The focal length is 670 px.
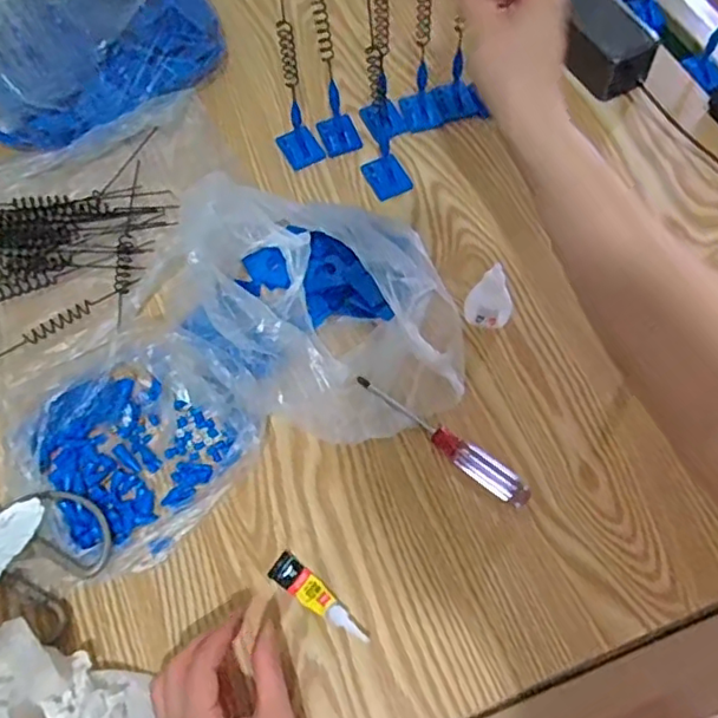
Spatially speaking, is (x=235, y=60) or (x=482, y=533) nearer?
(x=482, y=533)

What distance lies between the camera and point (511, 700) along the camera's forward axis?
0.420m

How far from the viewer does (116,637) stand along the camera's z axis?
0.448 metres

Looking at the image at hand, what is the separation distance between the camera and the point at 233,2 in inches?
29.67

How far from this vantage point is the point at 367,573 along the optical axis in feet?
1.509

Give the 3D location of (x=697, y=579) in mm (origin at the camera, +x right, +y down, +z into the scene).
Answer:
(227, 148, 448)

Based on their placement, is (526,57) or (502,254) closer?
(526,57)

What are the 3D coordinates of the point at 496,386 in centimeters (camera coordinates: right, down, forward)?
(10.7, 2.1, 51.7)

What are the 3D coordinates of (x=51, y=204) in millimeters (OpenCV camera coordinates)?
(-287, -144, 623)

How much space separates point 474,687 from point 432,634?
0.040 meters

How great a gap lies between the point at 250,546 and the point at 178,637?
74 millimetres

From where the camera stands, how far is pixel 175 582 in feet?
1.516

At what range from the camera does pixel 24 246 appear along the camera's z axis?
60.8cm

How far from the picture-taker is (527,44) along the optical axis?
0.394 m

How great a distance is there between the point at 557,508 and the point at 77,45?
1.811 feet

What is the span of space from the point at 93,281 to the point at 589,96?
494 millimetres

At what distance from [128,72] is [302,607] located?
0.499 m

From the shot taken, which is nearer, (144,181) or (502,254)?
(502,254)

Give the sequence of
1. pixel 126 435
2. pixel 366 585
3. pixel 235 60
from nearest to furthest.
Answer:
pixel 366 585
pixel 126 435
pixel 235 60

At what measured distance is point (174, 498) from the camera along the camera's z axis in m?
0.487

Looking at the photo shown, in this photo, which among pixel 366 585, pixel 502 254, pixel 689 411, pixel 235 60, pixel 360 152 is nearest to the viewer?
pixel 689 411

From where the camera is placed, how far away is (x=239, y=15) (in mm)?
743

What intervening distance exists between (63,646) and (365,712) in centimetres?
20.5
